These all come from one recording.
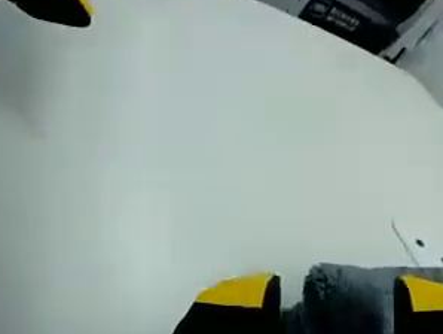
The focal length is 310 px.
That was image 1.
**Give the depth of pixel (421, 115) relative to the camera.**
Around 0.543 m

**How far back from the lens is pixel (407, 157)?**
Around 0.364 m

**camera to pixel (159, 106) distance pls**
Around 0.226 m

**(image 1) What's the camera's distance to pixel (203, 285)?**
Around 0.151 m

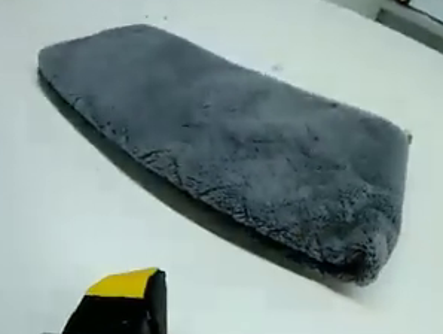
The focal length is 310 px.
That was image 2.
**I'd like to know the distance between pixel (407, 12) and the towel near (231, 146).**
Around 1.949 m

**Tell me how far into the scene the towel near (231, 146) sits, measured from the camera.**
Around 0.217 m

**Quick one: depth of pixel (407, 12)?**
Around 1.521 m

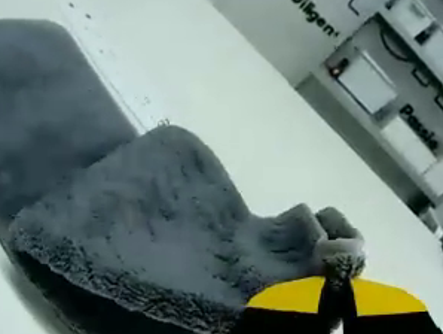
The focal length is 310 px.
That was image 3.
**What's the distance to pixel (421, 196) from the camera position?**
Around 2.286 m

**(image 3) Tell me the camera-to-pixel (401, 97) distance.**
Around 2.154 m

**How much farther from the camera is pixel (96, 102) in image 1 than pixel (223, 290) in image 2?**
0.026 m

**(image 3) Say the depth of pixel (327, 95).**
Around 2.294 m

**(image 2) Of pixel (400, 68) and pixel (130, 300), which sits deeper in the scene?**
Pixel (400, 68)

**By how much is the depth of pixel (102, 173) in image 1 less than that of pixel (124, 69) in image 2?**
0.104 m

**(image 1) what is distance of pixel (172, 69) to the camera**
Around 0.262 m

